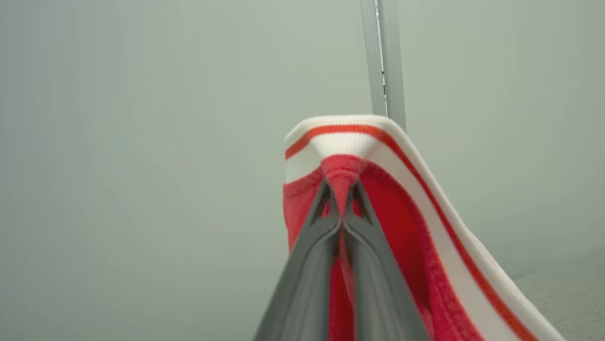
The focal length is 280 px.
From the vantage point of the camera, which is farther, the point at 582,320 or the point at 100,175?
the point at 100,175

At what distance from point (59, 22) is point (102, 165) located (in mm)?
247

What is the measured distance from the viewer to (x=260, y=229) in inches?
23.78

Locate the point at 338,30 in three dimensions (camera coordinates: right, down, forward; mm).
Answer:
(71, -276, 546)

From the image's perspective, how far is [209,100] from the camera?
541 mm

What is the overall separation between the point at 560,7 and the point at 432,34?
1.136ft

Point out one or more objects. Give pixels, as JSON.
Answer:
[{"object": "garment", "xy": [398, 223]}]

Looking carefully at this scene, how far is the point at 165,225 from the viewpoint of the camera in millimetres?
575

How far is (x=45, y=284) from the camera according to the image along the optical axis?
0.565 meters

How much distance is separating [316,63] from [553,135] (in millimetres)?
640

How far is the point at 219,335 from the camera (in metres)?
0.638

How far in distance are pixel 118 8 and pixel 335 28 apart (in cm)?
37.9

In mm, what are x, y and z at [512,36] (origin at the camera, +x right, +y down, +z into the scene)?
(484, -309, 591)

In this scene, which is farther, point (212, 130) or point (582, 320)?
point (212, 130)

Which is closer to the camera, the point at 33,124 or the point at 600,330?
the point at 600,330

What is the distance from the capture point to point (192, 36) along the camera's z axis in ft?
1.686

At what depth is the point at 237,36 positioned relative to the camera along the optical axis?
0.524 meters

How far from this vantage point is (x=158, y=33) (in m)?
0.506
